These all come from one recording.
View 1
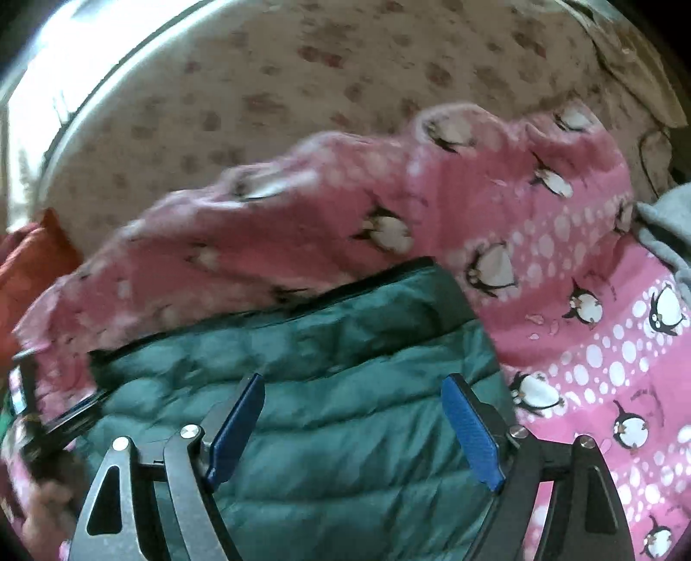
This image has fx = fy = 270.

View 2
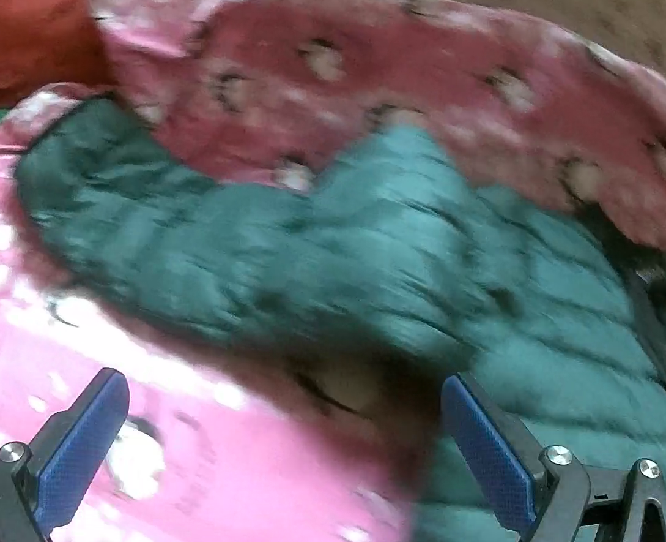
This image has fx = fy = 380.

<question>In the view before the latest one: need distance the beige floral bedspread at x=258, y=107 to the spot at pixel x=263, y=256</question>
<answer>approx. 15.1 centimetres</answer>
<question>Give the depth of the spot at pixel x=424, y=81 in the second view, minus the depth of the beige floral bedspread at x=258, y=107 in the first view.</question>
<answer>11.5 centimetres</answer>
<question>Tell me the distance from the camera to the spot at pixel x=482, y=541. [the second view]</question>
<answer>approx. 11.8 centimetres</answer>
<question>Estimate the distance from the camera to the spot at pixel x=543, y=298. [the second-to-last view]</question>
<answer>approx. 19.4 centimetres</answer>
